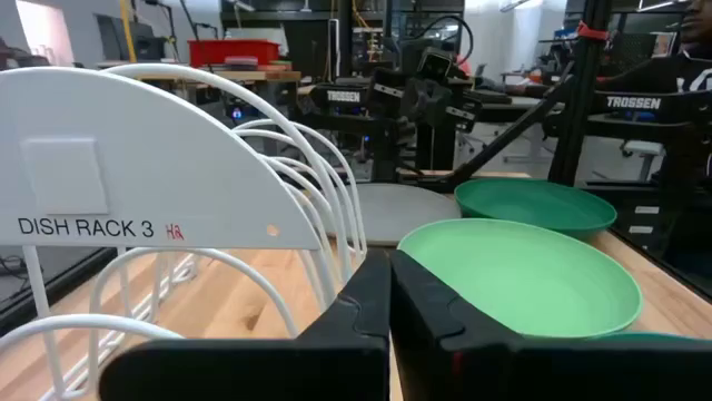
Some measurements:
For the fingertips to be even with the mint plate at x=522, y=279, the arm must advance 25.5 centimetres.
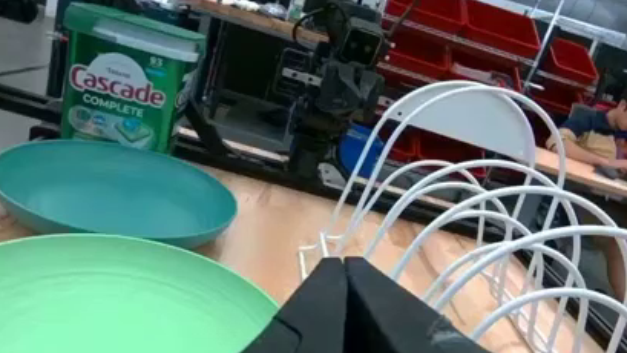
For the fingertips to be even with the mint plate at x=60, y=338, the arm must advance 18.8 centimetres.
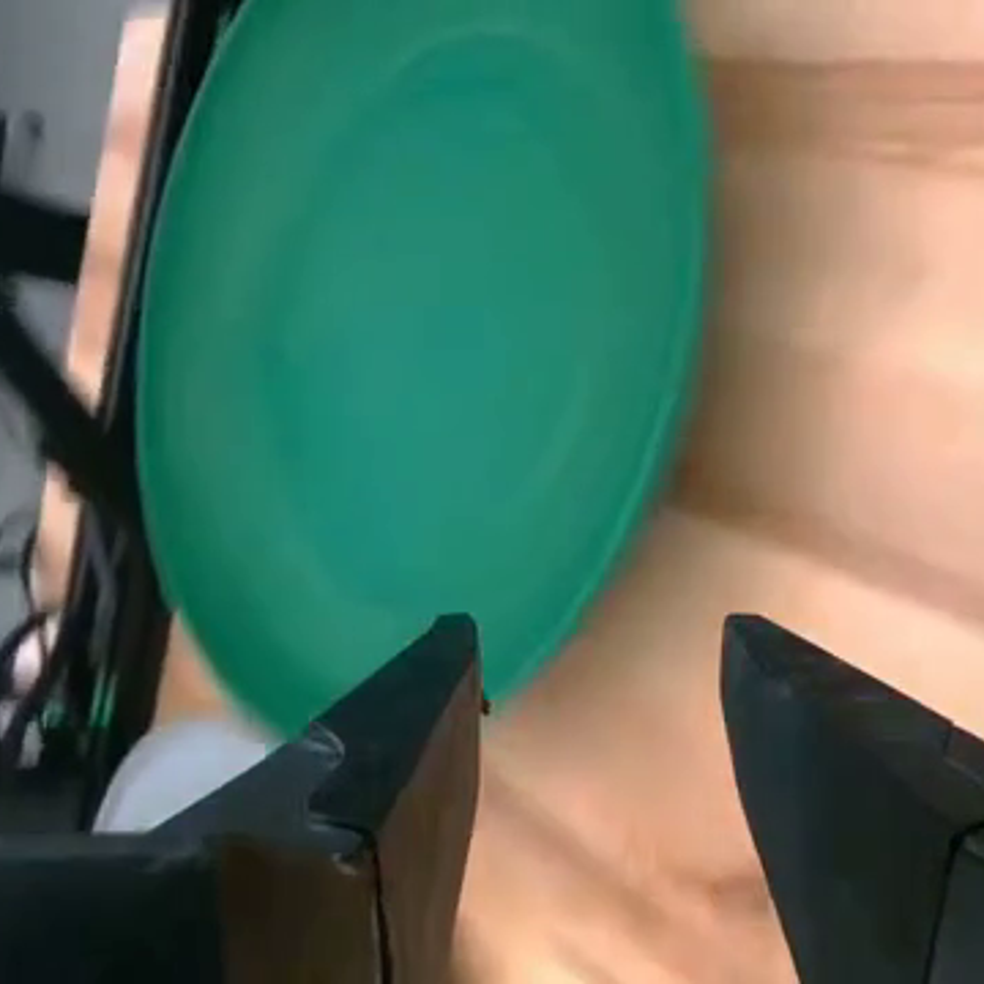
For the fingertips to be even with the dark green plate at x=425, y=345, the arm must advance 18.0 centimetres.
